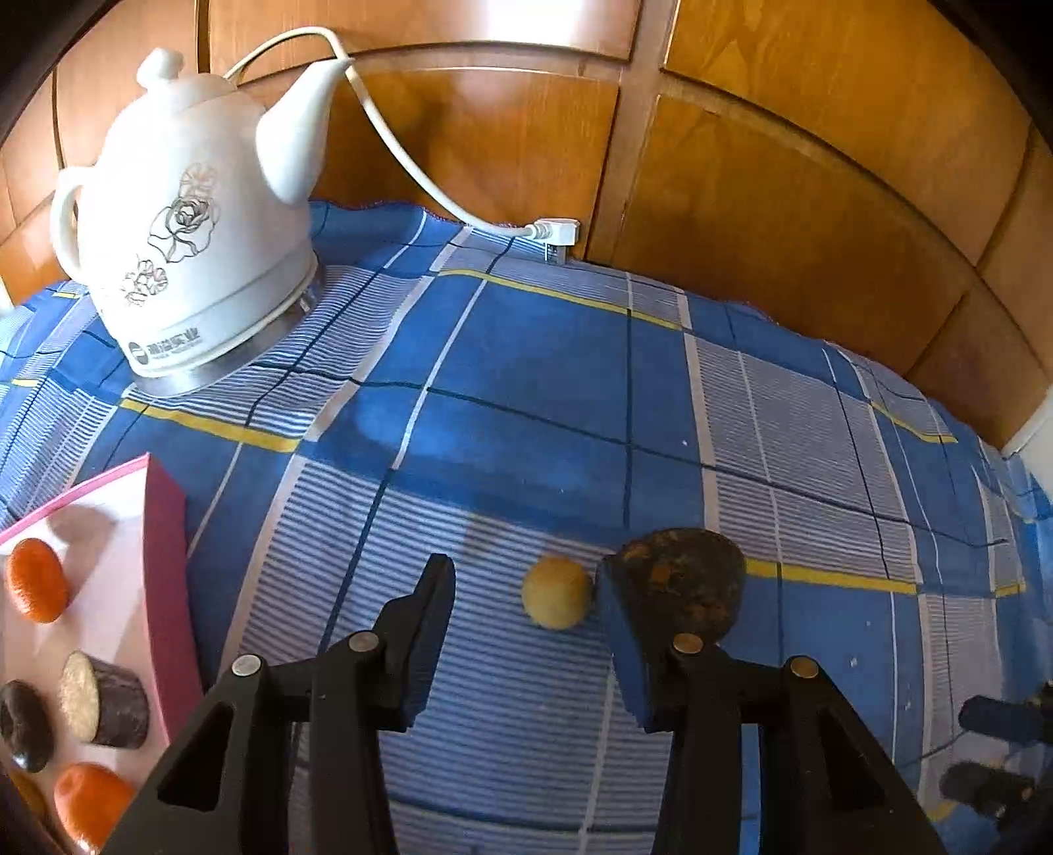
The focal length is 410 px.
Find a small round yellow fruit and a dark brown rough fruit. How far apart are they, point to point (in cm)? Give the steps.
Small round yellow fruit: at (557, 592), depth ≈ 11.5 cm
Dark brown rough fruit: at (685, 586), depth ≈ 11.3 cm
Offset in the image plane ≈ 4.0 cm
Depth offset = 11.5 - 11.3 = 0.2 cm
Distance = sqrt(offset in the image plane^2 + depth offset^2) = sqrt(4.0^2 + 0.2^2) = 4.0 cm
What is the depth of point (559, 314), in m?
0.225
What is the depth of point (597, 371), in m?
0.200
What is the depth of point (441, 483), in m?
0.150
